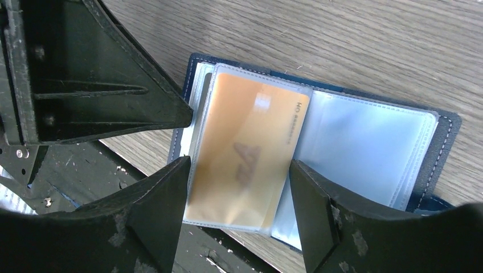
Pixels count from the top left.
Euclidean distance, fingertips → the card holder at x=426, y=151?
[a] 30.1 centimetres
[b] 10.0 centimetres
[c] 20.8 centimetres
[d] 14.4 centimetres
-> b
